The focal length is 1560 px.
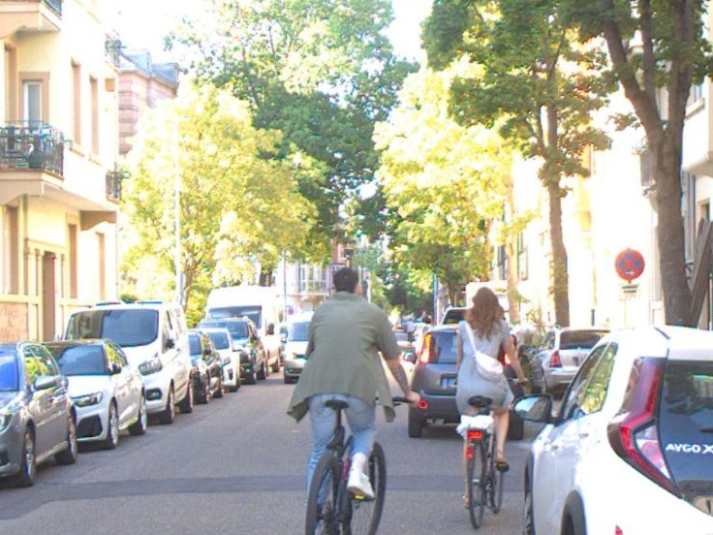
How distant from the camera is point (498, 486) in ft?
40.4

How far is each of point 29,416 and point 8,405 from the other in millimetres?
245

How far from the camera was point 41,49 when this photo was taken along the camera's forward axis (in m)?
34.8

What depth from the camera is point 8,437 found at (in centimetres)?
1523

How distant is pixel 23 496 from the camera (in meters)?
15.0

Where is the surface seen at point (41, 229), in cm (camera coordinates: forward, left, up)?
(3621, 726, 84)

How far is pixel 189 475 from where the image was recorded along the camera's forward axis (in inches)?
647

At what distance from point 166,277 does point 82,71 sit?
105ft

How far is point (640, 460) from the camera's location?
641cm

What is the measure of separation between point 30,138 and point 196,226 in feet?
94.1

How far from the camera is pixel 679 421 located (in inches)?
249

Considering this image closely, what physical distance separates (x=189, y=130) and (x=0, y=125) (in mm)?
30615

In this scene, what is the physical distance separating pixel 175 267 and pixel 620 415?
59.5 m

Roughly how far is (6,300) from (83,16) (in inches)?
298

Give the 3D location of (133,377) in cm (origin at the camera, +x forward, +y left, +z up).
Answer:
(2261, 322, -152)

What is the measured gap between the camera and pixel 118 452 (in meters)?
20.3

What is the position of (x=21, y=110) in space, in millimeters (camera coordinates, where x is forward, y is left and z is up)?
(34727, 7374, 3285)

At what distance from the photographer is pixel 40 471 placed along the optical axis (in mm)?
16355
